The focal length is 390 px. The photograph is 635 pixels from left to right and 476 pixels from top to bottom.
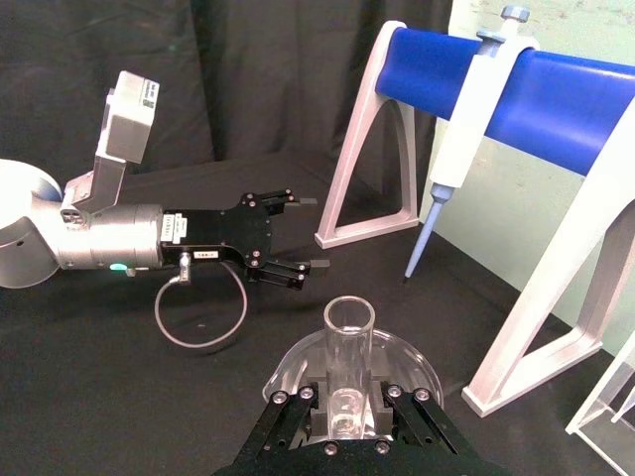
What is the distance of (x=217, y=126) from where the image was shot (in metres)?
0.75

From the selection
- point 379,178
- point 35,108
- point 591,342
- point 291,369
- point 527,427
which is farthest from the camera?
point 379,178

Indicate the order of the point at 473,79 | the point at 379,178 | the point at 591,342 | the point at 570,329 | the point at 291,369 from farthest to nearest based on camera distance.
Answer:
1. the point at 379,178
2. the point at 570,329
3. the point at 591,342
4. the point at 473,79
5. the point at 291,369

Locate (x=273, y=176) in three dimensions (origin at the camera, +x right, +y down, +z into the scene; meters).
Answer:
(-0.081, -0.117, 0.732)

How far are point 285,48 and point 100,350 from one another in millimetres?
594

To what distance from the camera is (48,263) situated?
32.6cm

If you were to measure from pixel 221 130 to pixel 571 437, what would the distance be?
701 mm

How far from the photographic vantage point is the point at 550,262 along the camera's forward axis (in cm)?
27.3

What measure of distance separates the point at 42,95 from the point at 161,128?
17.6cm

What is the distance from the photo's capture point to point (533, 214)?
2.464 ft

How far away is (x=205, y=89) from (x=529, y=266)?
2.353ft

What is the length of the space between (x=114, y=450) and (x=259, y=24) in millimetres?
666

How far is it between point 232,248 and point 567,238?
0.841 feet

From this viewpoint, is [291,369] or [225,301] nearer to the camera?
[291,369]

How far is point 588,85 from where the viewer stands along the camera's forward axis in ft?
0.85

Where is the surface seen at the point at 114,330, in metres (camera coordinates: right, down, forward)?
(-0.208, 0.095, 0.399)

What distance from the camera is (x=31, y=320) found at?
0.41 m

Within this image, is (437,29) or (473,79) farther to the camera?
(437,29)

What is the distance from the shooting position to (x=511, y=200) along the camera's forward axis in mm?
785

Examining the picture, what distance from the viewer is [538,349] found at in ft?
1.25

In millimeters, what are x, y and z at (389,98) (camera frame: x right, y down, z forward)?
(85, -165, 458)

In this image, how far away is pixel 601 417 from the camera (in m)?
0.33

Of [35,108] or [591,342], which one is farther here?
[35,108]
